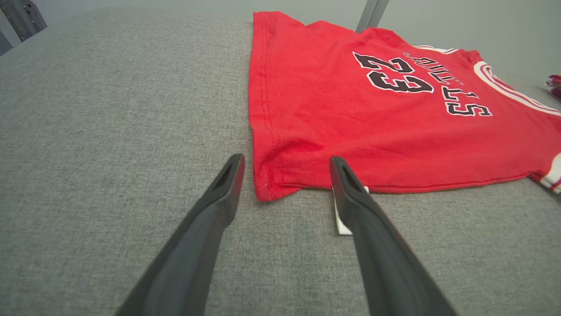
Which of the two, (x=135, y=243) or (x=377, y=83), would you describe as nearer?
(x=135, y=243)

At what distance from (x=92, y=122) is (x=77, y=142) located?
1.9 cm

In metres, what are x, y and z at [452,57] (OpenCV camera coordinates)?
(0.309, -0.164, 0.366)

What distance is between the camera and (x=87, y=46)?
221mm

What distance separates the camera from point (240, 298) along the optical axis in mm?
109

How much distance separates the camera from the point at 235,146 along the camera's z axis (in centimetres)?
16.0

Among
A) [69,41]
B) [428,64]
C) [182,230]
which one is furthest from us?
[428,64]

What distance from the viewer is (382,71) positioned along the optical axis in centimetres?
26.2

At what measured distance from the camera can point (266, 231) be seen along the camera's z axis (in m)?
0.128

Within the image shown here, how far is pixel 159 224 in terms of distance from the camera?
0.121m

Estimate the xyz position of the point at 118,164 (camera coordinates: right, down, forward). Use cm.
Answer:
(-10.5, 0.9, 13.8)

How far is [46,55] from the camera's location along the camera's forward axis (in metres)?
0.207

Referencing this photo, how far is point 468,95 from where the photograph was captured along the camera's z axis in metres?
0.263

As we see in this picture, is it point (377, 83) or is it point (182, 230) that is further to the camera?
point (377, 83)

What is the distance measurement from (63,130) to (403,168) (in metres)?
0.255

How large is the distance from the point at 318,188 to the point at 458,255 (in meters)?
0.105

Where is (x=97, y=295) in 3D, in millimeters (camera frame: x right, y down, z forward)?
(-89, 72, 99)

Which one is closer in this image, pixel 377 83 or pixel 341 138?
pixel 341 138

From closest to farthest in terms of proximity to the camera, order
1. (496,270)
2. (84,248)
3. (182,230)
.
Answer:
(182,230), (84,248), (496,270)

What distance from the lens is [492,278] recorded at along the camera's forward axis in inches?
5.24

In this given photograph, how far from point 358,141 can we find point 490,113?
0.656 ft

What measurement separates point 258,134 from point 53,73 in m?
0.207

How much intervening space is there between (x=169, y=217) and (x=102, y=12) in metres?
0.345
